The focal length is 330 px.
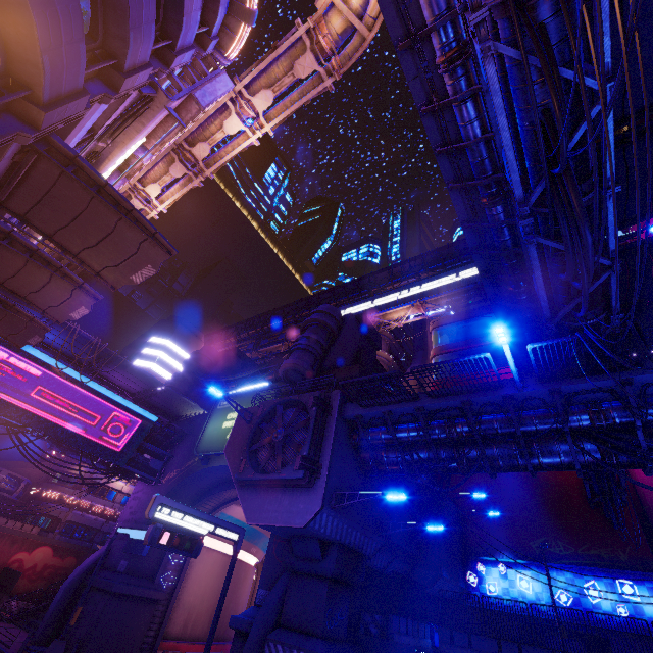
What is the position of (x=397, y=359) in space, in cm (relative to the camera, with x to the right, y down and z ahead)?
(1259, 589, 5797)

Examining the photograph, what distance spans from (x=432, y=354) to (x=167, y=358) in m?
44.3

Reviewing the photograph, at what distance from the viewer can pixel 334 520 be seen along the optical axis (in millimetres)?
13875

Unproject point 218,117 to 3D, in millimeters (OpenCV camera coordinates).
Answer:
(-5996, -11623, 18188)

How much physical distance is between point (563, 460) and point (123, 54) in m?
19.0

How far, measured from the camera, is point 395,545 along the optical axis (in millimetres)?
18734

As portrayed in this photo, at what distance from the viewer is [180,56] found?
437 inches

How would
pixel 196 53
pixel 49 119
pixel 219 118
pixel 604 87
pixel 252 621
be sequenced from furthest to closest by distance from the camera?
pixel 219 118
pixel 252 621
pixel 196 53
pixel 49 119
pixel 604 87

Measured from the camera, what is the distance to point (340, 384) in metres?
14.4

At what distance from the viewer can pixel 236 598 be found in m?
33.7

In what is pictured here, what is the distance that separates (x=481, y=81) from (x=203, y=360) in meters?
33.9

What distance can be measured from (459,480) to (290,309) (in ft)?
135

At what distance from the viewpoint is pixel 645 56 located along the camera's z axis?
1002 centimetres

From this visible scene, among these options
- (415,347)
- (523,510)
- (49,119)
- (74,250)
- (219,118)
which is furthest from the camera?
(415,347)

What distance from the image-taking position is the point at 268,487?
48.4ft

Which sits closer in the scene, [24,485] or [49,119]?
[49,119]

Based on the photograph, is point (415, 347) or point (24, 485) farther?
point (415, 347)

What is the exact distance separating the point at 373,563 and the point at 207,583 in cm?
1989

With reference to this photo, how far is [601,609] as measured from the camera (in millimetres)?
20422

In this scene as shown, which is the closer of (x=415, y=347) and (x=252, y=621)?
(x=252, y=621)

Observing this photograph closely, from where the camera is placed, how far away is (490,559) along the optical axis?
2475 cm

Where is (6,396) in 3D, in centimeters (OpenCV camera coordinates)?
(-2074, 453, 2117)

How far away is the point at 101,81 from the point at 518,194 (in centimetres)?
1174
